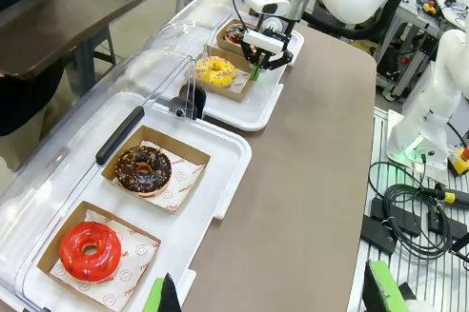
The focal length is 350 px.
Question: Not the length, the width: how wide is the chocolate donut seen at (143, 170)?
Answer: 91 millimetres.

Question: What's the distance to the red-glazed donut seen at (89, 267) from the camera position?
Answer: 436 millimetres.

